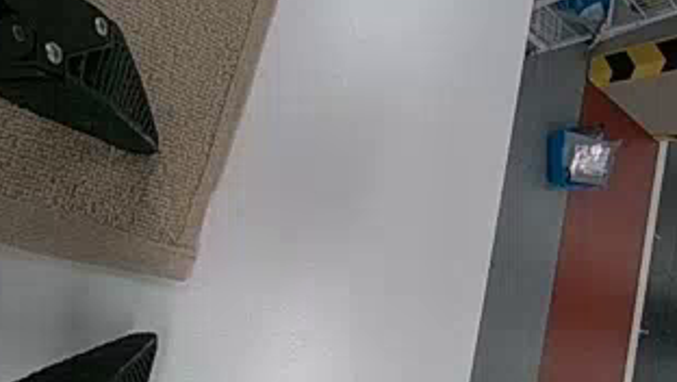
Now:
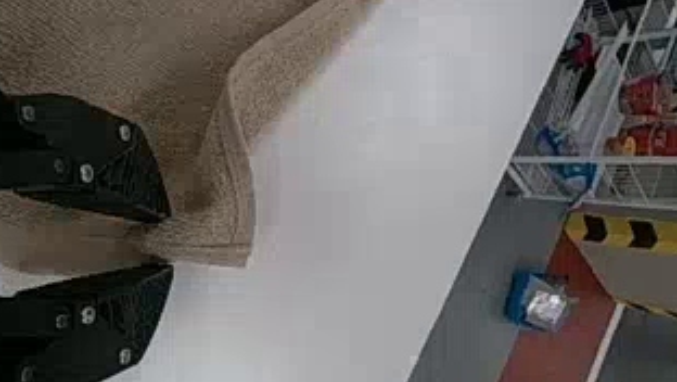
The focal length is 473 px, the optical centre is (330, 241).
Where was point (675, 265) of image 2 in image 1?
out of view
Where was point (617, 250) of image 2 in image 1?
[647, 83]
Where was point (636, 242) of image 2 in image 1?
[668, 65]
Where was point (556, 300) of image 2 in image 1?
[598, 150]
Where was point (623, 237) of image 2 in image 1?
[653, 65]
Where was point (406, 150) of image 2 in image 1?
out of view
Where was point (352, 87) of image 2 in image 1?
out of view
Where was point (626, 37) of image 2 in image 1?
out of view
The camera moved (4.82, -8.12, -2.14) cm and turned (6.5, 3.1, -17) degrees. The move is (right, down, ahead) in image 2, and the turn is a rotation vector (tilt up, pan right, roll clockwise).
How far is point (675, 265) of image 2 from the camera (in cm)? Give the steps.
Match in image 1: out of view, so can't triangulate
Estimated depth ~ 194.0 cm
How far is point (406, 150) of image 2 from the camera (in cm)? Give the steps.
Match in image 1: out of view, so can't triangulate
Estimated depth ~ 32.7 cm
